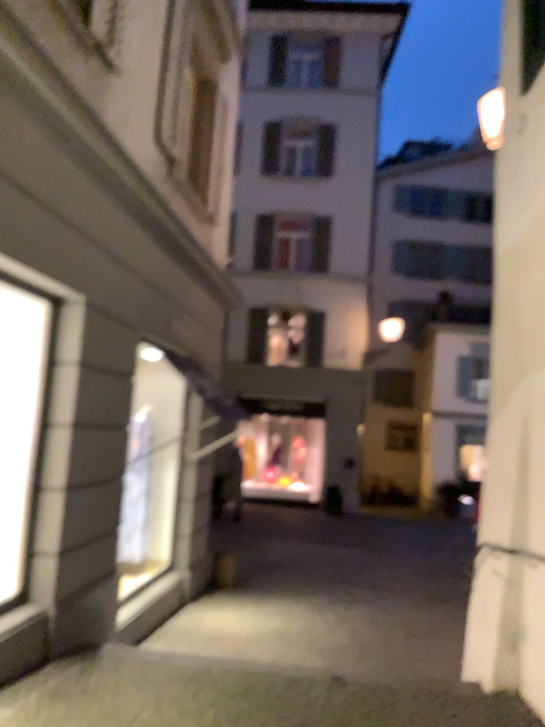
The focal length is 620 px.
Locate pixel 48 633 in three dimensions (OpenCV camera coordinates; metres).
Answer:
(-1.37, 1.71, 3.79)

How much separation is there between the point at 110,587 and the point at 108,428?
44.3 inches

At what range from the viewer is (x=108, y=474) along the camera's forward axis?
14.4 feet

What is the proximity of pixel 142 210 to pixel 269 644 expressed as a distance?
10.8 ft

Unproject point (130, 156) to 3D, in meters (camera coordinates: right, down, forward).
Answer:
(-1.05, -1.49, 4.60)

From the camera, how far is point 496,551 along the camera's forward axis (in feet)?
13.7

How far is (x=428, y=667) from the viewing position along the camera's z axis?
13.3ft

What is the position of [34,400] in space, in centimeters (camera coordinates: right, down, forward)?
(-157, 30, 406)

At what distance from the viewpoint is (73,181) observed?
3.66 meters

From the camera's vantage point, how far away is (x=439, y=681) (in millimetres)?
3830

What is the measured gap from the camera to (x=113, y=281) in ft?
14.4

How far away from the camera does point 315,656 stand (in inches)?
160

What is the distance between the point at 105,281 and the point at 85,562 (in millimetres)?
1914

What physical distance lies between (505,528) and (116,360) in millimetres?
2963

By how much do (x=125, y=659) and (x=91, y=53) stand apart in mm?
3792

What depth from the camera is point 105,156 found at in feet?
12.9

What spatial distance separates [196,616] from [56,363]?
7.45 feet

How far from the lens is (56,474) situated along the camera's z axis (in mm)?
3951
